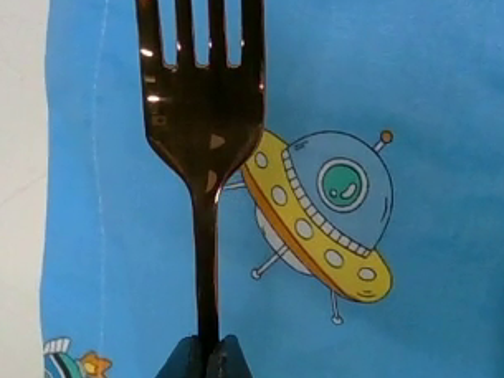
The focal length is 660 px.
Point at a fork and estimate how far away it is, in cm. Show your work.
Pixel: (204, 106)
Edge pixels: (143, 113), (264, 106)
Span in pixels = √((264 - 143)² + (113 - 106)²) = 121 px
True span ≈ 2.4 cm
Distance = focal length × true span / span in pixels = 660 × 2.4 / 121 = 13.1 cm
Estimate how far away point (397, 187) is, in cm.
16.3
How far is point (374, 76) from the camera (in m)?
0.16
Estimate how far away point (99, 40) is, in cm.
20.0
